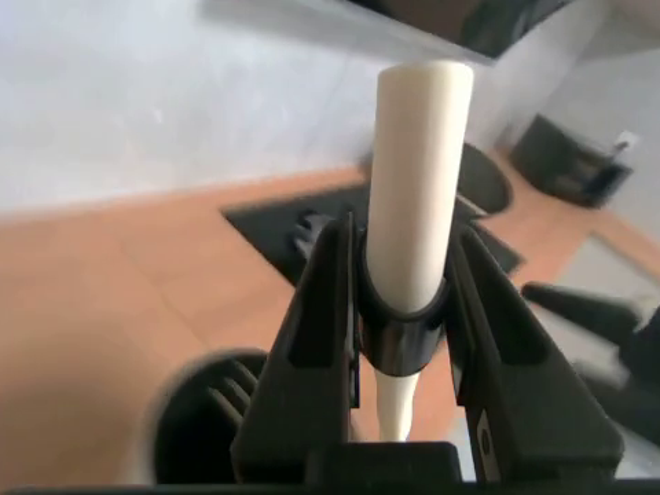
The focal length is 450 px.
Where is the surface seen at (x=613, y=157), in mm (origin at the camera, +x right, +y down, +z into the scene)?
(931, -295, 1380)

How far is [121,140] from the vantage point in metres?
0.605

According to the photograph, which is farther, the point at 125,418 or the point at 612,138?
the point at 612,138

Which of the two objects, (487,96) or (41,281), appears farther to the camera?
(487,96)

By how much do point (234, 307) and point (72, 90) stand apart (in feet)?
1.024

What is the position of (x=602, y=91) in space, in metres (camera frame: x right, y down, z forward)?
(0.953, -0.545, 1.474)

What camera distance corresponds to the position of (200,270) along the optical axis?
610 millimetres

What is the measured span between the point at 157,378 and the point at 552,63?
141.5 centimetres

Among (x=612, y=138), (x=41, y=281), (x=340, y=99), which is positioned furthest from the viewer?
(x=612, y=138)

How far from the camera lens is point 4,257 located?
1.751ft

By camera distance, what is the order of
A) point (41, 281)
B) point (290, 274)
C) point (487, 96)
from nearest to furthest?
point (41, 281)
point (290, 274)
point (487, 96)

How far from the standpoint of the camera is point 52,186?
1.932 ft

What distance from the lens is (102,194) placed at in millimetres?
638

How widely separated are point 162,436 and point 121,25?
0.450 m

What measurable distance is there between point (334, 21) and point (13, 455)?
2.180ft

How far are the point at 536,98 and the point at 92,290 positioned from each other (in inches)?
56.91

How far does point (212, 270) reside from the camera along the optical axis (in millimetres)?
620

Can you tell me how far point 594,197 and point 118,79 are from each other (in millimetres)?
1456

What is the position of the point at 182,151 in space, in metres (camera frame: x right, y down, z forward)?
(-0.215, -0.141, 0.676)

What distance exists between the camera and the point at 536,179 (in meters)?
1.411

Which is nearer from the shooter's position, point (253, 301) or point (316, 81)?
point (253, 301)

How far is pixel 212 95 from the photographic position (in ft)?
2.130

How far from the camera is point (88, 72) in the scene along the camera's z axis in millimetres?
523
